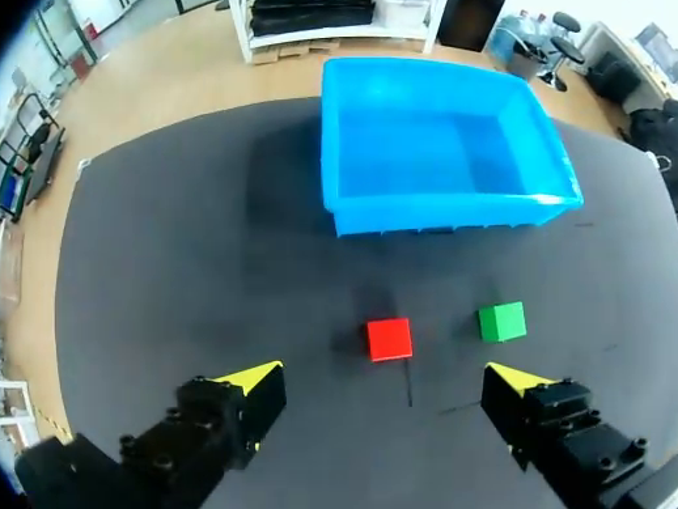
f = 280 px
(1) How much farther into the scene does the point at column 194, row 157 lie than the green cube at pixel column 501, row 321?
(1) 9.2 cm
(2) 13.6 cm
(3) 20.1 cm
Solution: (1) 9.2 cm
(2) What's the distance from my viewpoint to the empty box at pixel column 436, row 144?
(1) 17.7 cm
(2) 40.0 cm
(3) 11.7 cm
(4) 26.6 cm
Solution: (4) 26.6 cm
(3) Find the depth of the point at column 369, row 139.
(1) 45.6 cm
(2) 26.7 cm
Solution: (2) 26.7 cm
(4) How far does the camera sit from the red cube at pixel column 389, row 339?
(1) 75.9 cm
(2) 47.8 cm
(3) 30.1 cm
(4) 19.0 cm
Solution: (4) 19.0 cm
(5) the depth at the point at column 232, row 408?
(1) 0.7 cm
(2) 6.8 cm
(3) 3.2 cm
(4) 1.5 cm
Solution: (2) 6.8 cm
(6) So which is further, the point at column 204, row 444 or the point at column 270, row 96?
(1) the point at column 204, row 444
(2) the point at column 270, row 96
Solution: (2) the point at column 270, row 96
